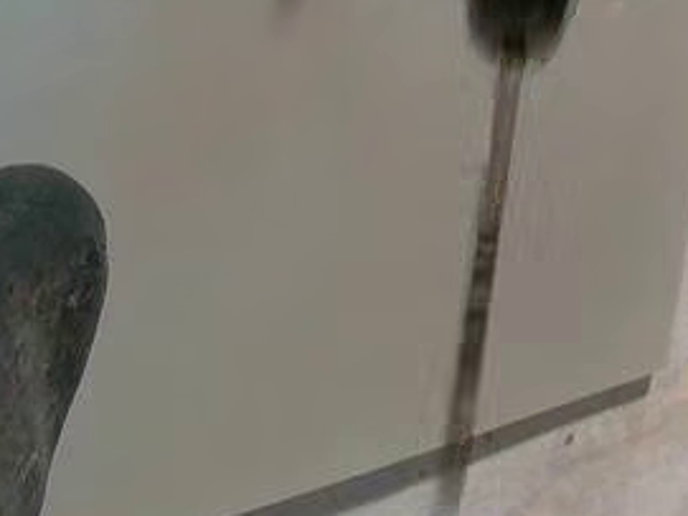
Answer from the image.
### hey which is further back, the point at 585,280 or the point at 255,36
Tell me briefly.
Probably the point at 585,280.

### Would you say the point at 412,471 or the point at 481,24 is farther from the camera? Tell me briefly.
The point at 412,471 is the farther one.

### Depth order question: does the point at 554,255 come after the point at 658,339 going away from the camera? (Y/N)
N

### i need the depth for the point at 6,296
Tell me briefly.
The point at 6,296 sits about 7.7 centimetres away.

